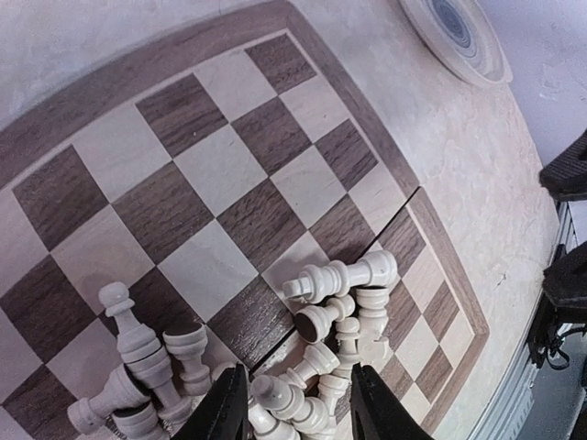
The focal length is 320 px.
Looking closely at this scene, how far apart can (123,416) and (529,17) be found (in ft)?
1.994

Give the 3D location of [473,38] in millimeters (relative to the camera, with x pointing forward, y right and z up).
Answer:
(317, 224, 229)

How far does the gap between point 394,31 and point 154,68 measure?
22.2cm

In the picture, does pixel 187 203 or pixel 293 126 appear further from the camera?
pixel 293 126

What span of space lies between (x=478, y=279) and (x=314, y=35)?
239mm

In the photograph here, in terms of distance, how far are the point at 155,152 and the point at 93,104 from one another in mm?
35

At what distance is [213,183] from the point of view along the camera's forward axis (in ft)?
0.425

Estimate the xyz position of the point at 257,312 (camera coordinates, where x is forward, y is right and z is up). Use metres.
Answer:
(0.131, -0.015, -0.038)

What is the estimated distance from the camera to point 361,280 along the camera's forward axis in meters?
0.143

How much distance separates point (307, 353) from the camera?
0.129m

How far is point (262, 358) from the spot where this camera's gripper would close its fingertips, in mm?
39

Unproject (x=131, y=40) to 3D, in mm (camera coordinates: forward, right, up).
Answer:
(141, -88, 97)

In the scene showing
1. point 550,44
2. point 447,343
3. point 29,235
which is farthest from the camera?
point 550,44

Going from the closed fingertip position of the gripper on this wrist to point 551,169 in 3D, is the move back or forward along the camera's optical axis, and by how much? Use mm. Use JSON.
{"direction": "back", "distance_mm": 22}

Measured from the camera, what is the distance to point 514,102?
0.369 meters

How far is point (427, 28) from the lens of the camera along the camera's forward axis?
24.9 centimetres

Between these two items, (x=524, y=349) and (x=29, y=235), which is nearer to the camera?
(x=29, y=235)

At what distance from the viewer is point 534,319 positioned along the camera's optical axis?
0.321 meters

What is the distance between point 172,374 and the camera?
106mm

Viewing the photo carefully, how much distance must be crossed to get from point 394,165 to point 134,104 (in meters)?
0.141

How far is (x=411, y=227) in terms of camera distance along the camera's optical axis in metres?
0.181

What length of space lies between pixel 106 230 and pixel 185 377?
6.2 cm

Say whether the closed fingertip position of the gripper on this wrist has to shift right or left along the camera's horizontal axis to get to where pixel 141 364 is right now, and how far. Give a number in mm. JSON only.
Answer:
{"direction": "left", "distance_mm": 53}

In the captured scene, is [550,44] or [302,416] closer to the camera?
[302,416]

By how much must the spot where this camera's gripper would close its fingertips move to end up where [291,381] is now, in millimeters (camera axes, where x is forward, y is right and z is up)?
(27, -3, -15)

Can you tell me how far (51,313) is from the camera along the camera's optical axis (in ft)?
0.304

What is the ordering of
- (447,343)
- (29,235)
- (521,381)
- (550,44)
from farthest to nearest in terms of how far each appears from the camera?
(550,44) > (521,381) > (447,343) > (29,235)
